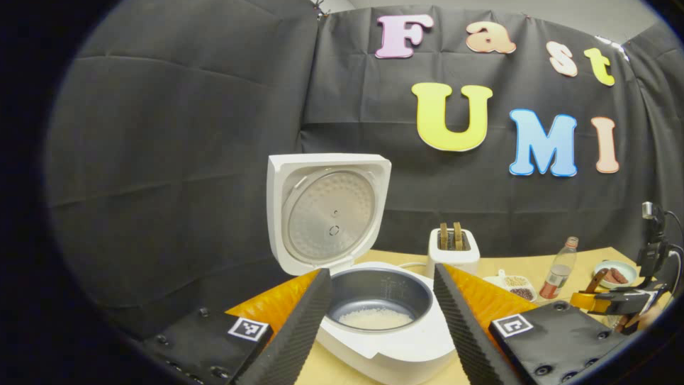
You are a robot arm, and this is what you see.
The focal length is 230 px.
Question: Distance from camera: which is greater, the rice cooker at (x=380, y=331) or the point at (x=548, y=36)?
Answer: The point at (x=548, y=36).

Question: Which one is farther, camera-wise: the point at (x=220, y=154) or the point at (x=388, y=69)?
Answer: The point at (x=388, y=69).

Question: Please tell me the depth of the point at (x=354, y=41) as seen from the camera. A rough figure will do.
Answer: Approx. 91 centimeters.

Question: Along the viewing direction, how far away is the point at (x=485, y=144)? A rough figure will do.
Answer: Approx. 76 centimeters.

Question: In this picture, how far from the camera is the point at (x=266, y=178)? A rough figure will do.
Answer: Approx. 88 centimeters.

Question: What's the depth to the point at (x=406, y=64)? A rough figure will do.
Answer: Approx. 83 centimeters.

